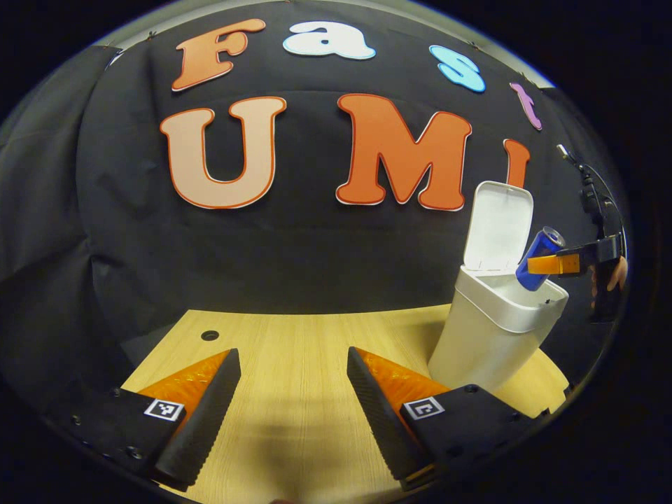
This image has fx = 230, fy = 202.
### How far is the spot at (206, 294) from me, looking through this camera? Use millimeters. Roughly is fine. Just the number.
548

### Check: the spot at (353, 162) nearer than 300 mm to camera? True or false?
false

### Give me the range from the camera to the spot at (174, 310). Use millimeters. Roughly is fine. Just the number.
542

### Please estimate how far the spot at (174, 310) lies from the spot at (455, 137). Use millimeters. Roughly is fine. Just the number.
1010

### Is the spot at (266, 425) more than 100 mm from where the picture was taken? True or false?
true

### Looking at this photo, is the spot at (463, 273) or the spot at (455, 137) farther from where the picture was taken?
spot at (455, 137)

